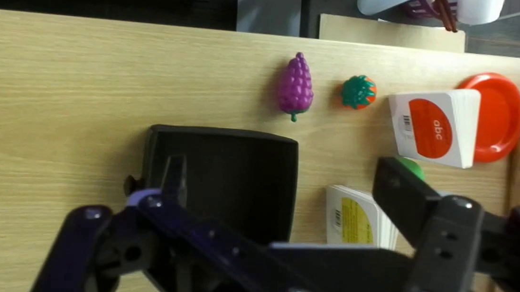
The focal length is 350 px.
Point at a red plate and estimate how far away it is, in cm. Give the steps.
Location: (497, 116)
Edges: (485, 72), (504, 156)
Apparent size = √((504 − 485)² + (156 − 72)²) = 86 px
True size ≈ 13.9 cm
Distance from the camera = focal length × true size / apparent size = 350 × 13.9 / 86 = 56.6 cm
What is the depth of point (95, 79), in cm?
40.4
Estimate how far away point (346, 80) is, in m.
0.478
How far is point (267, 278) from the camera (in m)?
0.074
